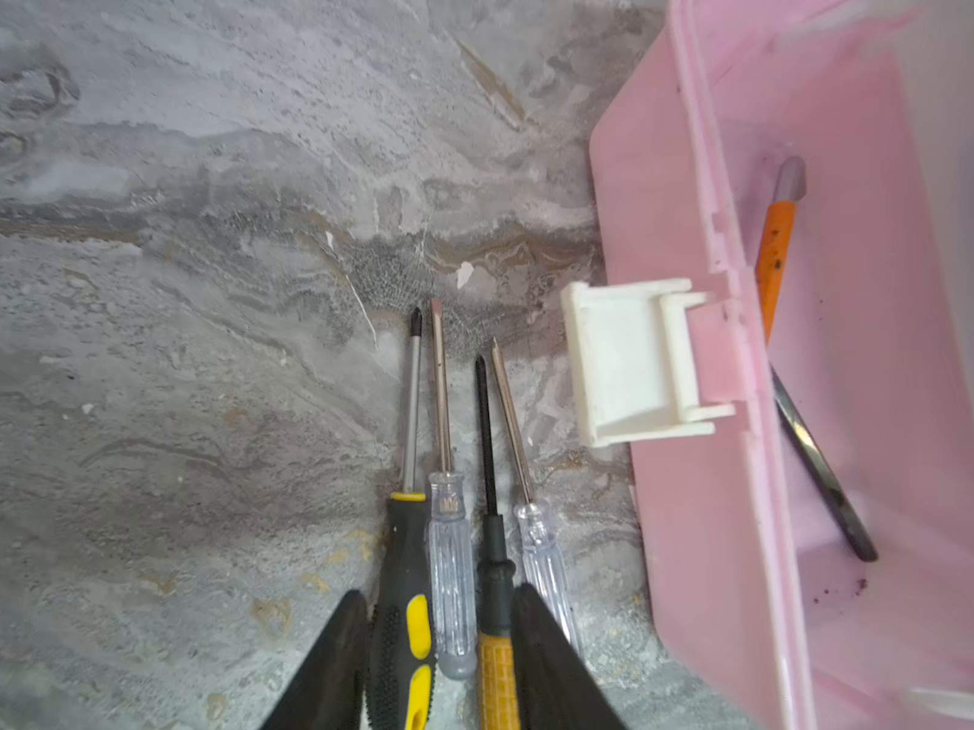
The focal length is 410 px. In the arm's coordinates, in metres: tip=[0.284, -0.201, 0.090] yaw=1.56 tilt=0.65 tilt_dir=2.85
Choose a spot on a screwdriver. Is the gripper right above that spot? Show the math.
Screwdriver: at (399, 690)
Where the gripper would land: (399, 546)
Gap right in the image: about -0.001 m
Gap up in the image: about -0.043 m
Image right, in the arm's axes = (cos(yaw), sin(yaw)) = (cos(1.56), sin(1.56)) = (0.011, 1.000)
Image up, in the arm's axes = (-sin(yaw), cos(yaw)) = (-1.000, 0.011)
Move = gap right * image right + gap up * image up = -0.001 * (0.011, 1.000) + (-0.043) * (-1.000, 0.011) = (0.043, -0.001) m
Target = tip + move = (0.284, -0.201) + (0.043, -0.001) = (0.327, -0.202) m
Distance to move = sqrt(0.043^2 + (-0.001)^2) = 0.043 m
Lined up (within 0.02 m)? 0.043 >= 0.02, so no
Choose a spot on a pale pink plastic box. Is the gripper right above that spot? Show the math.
Pale pink plastic box: at (825, 614)
Where the gripper would land: (399, 546)
Gap right in the image: about 0.222 m
Gap up in the image: about -0.046 m
Image right, in the arm's axes = (cos(yaw), sin(yaw)) = (cos(1.56), sin(1.56)) = (0.011, 1.000)
Image up, in the arm's axes = (-sin(yaw), cos(yaw)) = (-1.000, 0.011)
Move = gap right * image right + gap up * image up = 0.222 * (0.011, 1.000) + (-0.046) * (-1.000, 0.011) = (0.048, 0.221) m
Target = tip + move = (0.284, -0.201) + (0.048, 0.221) = (0.332, 0.020) m
Distance to move = sqrt(0.048^2 + 0.221^2) = 0.226 m
Lined up (within 0.02 m)? 0.226 >= 0.02, so no
